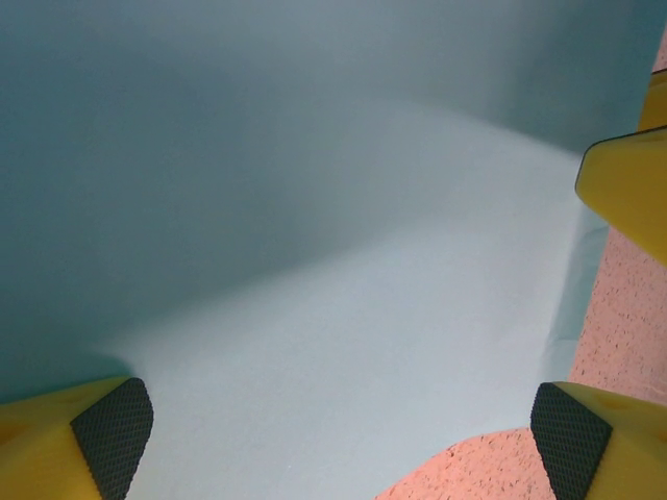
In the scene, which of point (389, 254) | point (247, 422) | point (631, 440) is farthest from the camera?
point (389, 254)

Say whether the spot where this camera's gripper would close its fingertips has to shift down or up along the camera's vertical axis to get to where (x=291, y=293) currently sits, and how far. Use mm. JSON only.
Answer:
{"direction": "up", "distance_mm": 22}

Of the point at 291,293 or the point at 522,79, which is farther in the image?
the point at 522,79

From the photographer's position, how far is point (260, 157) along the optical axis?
102 mm

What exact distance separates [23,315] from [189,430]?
0.158ft

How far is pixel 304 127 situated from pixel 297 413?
84 millimetres

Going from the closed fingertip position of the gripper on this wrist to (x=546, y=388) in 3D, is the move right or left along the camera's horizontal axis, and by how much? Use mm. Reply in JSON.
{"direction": "right", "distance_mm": 44}

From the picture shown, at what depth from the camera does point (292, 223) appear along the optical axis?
0.111m

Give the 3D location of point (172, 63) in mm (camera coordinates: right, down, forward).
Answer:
(-35, -40, 87)

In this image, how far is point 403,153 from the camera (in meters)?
0.130

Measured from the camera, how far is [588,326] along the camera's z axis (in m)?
0.245

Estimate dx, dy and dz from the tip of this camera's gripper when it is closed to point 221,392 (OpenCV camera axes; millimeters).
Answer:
(-31, 4, 14)

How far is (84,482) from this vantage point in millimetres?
71

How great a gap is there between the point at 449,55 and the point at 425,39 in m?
0.012

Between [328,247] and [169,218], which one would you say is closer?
[169,218]

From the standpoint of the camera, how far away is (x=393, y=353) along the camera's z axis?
14.3 centimetres

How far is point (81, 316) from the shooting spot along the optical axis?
85 millimetres

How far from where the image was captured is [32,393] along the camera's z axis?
82mm

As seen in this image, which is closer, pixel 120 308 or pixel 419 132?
pixel 120 308

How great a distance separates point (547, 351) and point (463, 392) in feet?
0.231

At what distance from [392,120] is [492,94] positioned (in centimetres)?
5.2

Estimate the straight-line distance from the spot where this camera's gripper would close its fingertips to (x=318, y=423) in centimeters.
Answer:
4.2

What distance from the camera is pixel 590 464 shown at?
0.072 meters

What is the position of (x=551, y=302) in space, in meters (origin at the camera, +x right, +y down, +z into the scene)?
(0.111, 0.027, 0.205)

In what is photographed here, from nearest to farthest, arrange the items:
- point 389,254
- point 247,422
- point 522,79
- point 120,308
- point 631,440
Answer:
point 631,440 → point 120,308 → point 247,422 → point 389,254 → point 522,79

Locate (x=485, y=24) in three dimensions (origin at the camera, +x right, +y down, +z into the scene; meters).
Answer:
(0.053, -0.079, 0.141)

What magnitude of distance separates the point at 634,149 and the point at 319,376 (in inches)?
4.06
